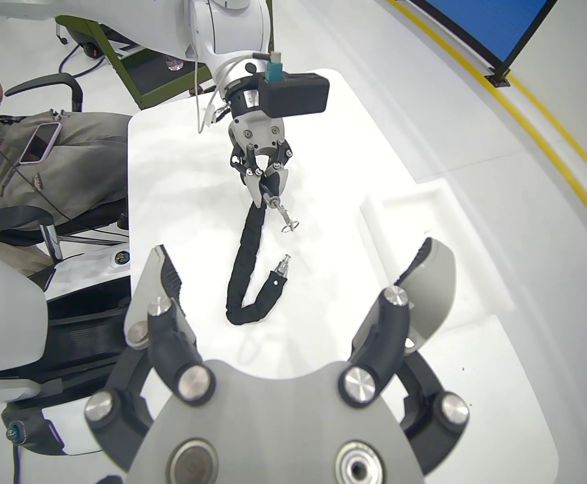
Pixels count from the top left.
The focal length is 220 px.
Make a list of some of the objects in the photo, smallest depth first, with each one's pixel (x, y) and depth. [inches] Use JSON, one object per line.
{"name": "white foam tray", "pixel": [477, 401], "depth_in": 12.0}
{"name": "black office chair", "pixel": [104, 215], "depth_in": 25.0}

